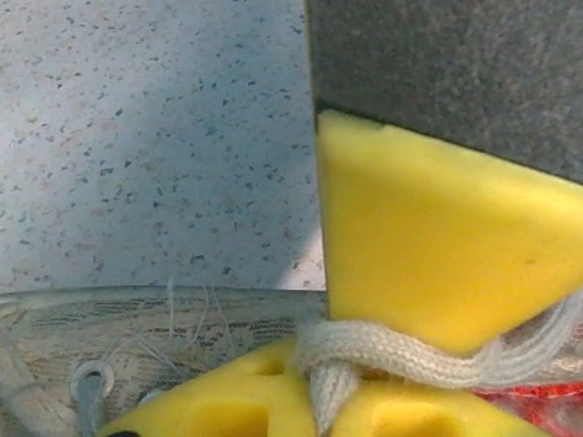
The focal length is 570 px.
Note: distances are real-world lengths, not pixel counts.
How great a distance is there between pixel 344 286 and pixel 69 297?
3.38 inches

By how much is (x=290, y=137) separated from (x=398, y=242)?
0.495ft

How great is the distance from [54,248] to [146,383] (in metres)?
0.092

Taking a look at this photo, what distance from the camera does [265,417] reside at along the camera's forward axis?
0.241 ft

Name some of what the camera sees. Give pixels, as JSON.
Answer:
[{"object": "white lace", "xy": [354, 369]}]

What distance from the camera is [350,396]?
75mm

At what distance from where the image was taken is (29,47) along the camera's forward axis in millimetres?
247

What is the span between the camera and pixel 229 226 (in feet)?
0.625

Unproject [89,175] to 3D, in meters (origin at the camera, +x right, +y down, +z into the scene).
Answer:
(-0.073, -0.016, 0.207)

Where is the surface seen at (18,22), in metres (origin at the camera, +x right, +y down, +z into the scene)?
(-0.125, -0.090, 0.256)

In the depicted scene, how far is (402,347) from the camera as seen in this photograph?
7.3 cm

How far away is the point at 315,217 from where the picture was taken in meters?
0.189

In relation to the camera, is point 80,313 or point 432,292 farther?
point 80,313

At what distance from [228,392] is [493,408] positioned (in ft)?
0.111

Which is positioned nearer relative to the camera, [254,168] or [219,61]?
[254,168]

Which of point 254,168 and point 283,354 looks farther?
point 254,168

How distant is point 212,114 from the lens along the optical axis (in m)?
0.217

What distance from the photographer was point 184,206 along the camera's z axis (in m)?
0.196
